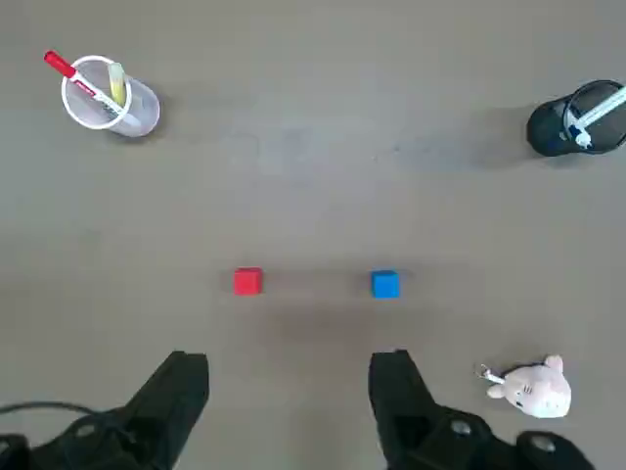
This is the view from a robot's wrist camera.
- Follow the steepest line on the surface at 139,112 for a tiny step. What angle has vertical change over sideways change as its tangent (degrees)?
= 88
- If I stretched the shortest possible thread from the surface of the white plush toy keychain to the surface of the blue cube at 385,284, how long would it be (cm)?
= 19
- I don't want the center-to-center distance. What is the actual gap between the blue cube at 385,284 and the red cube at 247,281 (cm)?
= 17
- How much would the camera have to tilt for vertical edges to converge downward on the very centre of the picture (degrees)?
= 6
